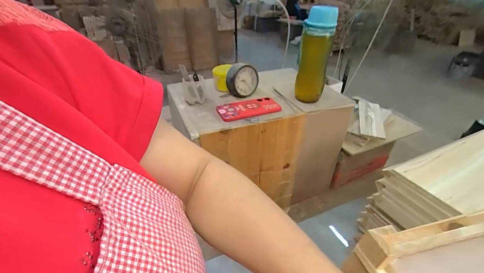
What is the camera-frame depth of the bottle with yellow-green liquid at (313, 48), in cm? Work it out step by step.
Opposite edges: (323, 5), (307, 103)
Actual size across the line of sight ≈ 26.4 cm
Apparent size = sqrt((323 - 307)^2 + (103 - 5)^2) = 99 px
Focal length ≈ 230 px
Distance from the camera = focal length * actual size / apparent size = 230 * 26.4 / 99 = 61.3 cm
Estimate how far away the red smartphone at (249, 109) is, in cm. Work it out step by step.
Opposite edges: (218, 114), (277, 102)
Actual size across the line of sight ≈ 15.8 cm
Apparent size = sqrt((277 - 218)^2 + (114 - 102)^2) = 60 px
Distance from the camera = focal length * actual size / apparent size = 230 * 15.8 / 60 = 60.6 cm
